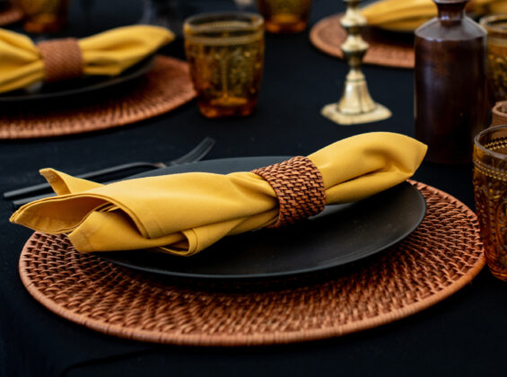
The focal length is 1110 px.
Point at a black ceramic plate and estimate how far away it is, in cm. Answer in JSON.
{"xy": [289, 241], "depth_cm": 86.8}
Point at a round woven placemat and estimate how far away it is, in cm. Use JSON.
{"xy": [263, 308], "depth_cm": 80.0}
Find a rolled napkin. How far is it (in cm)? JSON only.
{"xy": [215, 197], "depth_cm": 86.0}
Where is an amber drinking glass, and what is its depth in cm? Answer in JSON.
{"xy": [225, 61], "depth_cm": 123.9}
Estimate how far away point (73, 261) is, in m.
0.882
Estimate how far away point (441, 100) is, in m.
1.060
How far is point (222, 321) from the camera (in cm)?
78.7
